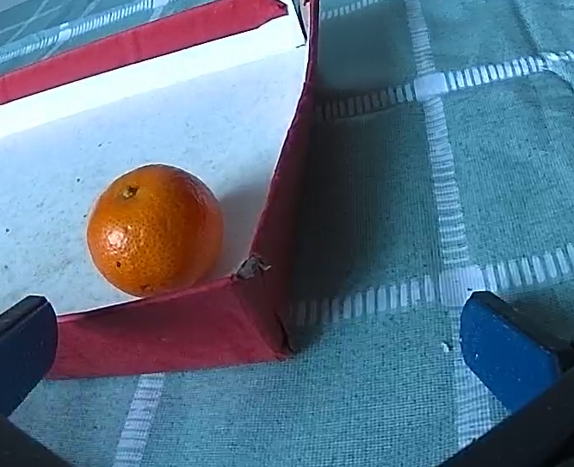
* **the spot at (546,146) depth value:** 20 cm
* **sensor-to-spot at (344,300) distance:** 19 cm
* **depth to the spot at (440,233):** 19 cm
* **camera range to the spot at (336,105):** 27 cm
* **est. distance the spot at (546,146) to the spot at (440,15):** 12 cm
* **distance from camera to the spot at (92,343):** 18 cm
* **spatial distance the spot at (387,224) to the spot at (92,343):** 10 cm
